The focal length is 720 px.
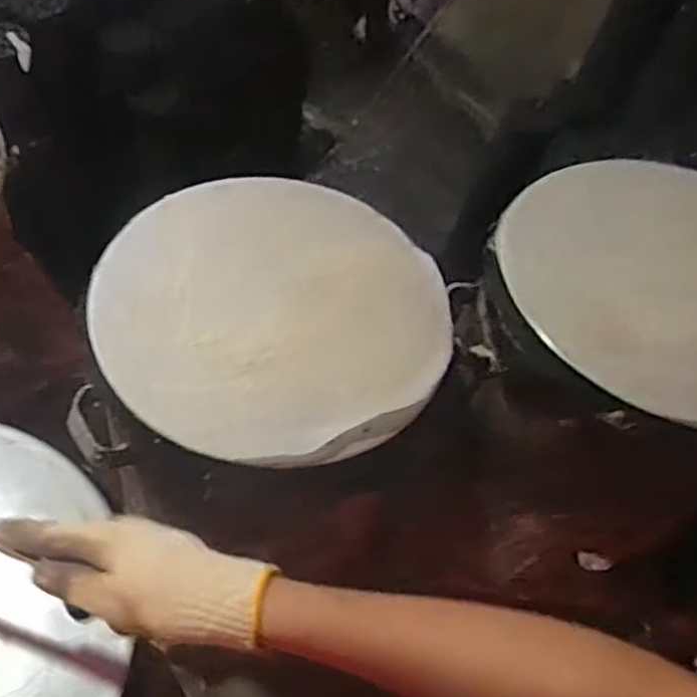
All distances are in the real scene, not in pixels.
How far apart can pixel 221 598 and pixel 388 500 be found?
2.696ft

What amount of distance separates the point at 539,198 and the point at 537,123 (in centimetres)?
85.8

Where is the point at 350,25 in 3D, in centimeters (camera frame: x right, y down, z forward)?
(-2.7, -91.3, 218.3)

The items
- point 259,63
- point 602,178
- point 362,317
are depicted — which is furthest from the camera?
point 259,63

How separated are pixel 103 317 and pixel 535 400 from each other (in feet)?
1.726

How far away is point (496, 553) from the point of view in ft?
3.863

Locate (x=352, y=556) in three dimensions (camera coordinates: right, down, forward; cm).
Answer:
(-0.7, 36.2, 126.0)

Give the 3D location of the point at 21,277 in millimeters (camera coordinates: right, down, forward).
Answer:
(-516, -111, 1055)

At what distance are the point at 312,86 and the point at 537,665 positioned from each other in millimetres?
2089

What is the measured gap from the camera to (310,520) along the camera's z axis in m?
1.259

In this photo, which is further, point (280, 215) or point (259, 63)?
point (259, 63)

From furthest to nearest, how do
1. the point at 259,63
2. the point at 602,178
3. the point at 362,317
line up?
1. the point at 259,63
2. the point at 602,178
3. the point at 362,317

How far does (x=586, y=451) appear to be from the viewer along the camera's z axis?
3.210 ft

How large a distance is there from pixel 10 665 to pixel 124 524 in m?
0.241

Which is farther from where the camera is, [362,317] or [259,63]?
[259,63]

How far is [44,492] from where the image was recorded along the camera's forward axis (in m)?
0.625

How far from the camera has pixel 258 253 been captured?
83.7 centimetres

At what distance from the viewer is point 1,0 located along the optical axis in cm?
123.5

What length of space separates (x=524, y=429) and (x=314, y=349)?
1.147ft

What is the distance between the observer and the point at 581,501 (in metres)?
1.113

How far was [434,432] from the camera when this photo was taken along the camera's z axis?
1.080 meters

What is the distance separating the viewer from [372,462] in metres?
1.159
